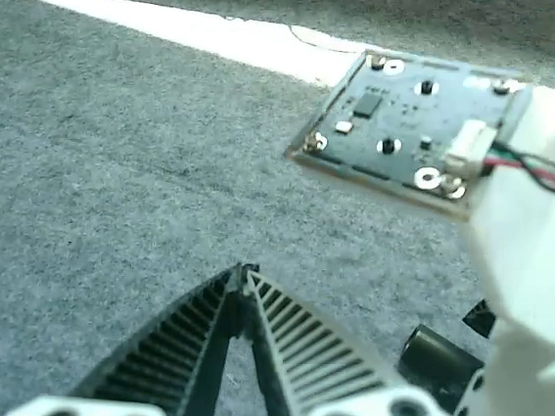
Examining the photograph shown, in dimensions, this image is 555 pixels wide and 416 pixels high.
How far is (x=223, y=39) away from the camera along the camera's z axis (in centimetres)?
32.5

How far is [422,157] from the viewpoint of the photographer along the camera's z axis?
8.6cm

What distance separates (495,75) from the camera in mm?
93

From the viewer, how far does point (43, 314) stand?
0.675ft

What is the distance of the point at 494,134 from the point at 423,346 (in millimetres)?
131

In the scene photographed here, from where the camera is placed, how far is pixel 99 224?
234 millimetres

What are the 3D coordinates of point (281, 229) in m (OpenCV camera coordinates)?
(0.002, 0.012, 0.236)

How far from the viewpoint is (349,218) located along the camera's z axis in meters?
0.24

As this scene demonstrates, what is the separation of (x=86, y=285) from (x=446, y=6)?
1.103ft

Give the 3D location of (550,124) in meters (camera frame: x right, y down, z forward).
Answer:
(0.059, -0.018, 0.098)

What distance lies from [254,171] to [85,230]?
0.10 meters

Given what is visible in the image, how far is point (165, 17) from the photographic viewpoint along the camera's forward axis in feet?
1.11

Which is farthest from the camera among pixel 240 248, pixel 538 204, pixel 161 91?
pixel 161 91

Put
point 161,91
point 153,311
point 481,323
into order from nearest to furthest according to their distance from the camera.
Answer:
point 481,323 < point 153,311 < point 161,91

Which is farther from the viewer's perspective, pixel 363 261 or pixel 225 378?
pixel 363 261

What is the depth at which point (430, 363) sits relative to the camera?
190mm

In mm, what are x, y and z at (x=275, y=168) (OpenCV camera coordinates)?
(-1, -23, 259)

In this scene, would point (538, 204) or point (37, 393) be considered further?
point (37, 393)

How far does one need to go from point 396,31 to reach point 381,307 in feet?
0.73

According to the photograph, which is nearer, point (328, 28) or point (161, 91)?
point (161, 91)

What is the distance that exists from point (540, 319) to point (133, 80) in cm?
27.6

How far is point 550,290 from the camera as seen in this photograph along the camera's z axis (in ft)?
0.32

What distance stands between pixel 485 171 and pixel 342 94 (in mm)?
34
